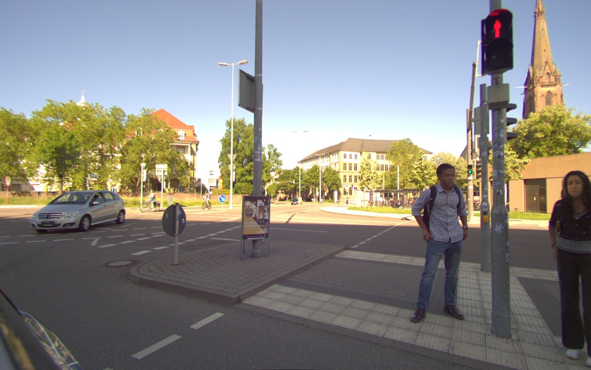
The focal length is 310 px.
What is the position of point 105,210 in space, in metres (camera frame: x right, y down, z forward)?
(-8.15, 1.12, 13.50)

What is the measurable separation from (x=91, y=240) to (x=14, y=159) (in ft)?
196

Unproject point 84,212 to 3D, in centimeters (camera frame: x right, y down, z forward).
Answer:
(-820, 110, 1220)

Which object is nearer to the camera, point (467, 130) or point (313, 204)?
point (467, 130)

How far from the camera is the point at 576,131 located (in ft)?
193

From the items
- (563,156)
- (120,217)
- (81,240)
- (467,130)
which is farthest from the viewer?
(563,156)

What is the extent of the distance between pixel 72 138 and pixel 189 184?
78.7 ft

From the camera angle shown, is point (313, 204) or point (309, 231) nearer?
point (309, 231)

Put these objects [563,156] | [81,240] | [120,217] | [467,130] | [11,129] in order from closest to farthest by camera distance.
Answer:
[81,240] < [120,217] < [467,130] < [563,156] < [11,129]

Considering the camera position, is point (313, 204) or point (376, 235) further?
point (313, 204)

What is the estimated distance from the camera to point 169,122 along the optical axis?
79372 mm

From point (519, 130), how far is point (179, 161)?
7701cm

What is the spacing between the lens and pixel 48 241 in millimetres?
9515

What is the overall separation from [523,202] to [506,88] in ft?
97.7

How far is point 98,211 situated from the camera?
42.1 ft

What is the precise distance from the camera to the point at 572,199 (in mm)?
2758

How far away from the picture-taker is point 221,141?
7907 centimetres

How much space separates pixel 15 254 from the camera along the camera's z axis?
7498 mm

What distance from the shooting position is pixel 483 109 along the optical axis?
19.2 ft

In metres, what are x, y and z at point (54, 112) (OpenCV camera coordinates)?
(-41.45, -12.13, 53.88)

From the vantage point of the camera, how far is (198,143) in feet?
256

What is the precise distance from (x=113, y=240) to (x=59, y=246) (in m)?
1.40

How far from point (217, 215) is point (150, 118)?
4984 centimetres
